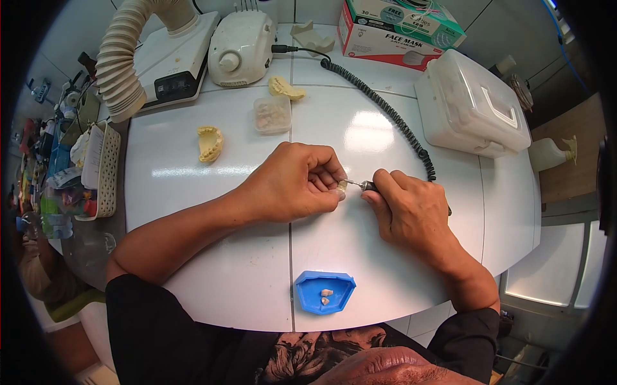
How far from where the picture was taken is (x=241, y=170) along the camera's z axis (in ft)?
0.891

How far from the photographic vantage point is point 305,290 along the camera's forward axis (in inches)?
9.96

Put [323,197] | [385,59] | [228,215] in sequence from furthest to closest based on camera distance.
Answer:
[385,59]
[323,197]
[228,215]

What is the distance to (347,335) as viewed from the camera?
0.290 meters

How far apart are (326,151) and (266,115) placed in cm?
11.7

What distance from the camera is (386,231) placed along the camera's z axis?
0.238 meters

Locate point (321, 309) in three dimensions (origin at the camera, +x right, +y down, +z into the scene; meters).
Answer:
(0.016, 0.180, 0.249)

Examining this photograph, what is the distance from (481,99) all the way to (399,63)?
191 millimetres

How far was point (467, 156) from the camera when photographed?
0.320 meters

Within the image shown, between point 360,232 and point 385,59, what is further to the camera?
point 385,59

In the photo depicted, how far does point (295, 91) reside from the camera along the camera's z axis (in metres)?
0.278

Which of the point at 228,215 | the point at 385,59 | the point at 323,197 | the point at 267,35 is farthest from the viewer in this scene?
the point at 385,59

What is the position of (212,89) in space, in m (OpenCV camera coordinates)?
(-0.177, -0.174, 0.292)

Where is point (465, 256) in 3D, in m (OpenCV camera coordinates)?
(0.231, 0.104, 0.214)

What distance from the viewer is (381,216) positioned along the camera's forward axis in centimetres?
24.1

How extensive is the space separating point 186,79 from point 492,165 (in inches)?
25.74

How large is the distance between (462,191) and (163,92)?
0.591 metres

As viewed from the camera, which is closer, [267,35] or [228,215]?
[228,215]

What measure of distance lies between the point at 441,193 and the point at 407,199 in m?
0.066

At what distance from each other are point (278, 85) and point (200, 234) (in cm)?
23.9

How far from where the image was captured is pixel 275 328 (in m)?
0.245

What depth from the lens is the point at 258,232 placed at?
26.2cm

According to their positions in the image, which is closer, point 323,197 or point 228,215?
point 228,215
